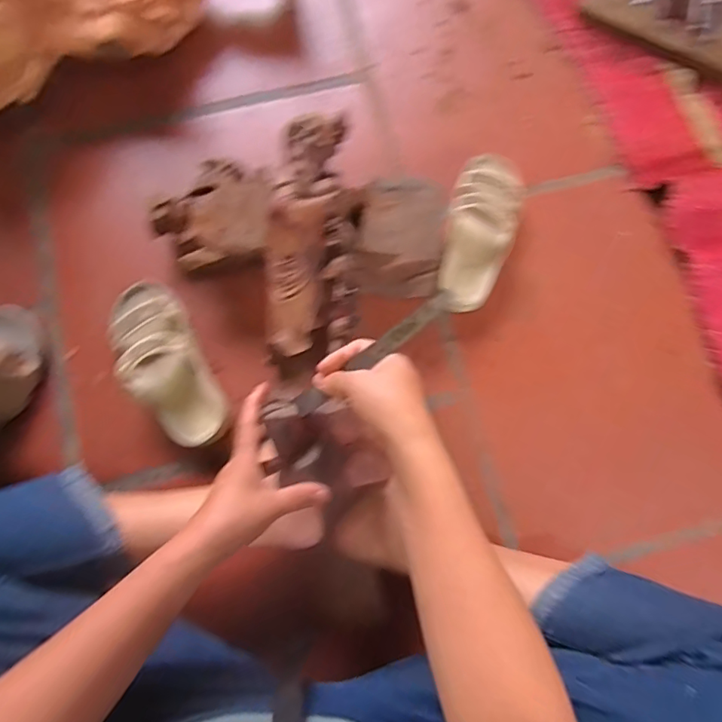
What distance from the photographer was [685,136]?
0.707 metres

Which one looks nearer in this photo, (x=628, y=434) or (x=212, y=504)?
(x=212, y=504)

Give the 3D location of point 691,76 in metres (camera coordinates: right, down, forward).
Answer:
(0.511, -0.439, 0.732)

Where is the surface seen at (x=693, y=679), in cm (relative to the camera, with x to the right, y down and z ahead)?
(26.0, 24.9, 37.0)

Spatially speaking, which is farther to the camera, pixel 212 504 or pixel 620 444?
pixel 620 444

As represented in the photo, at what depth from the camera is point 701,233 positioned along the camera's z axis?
2.217 ft

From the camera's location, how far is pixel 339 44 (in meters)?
0.785

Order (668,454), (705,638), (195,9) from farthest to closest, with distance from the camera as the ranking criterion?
(195,9), (668,454), (705,638)

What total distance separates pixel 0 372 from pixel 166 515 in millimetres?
228

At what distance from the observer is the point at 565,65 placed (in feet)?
2.433

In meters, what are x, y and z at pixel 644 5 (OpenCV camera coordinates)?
(0.448, -0.559, 0.750)

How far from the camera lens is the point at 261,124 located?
0.751 meters

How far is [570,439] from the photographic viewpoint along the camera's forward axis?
662 mm

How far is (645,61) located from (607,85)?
0.075 meters

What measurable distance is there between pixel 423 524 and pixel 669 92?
30.60 inches

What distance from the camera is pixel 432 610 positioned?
333 mm

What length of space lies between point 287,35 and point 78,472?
0.715m

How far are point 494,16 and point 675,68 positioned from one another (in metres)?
0.291

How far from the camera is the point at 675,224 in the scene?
0.678m

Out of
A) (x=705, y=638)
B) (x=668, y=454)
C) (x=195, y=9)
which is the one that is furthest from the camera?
(x=195, y=9)

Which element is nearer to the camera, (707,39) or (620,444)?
(620,444)

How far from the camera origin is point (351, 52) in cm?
78.4

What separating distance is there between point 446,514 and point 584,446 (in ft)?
1.339
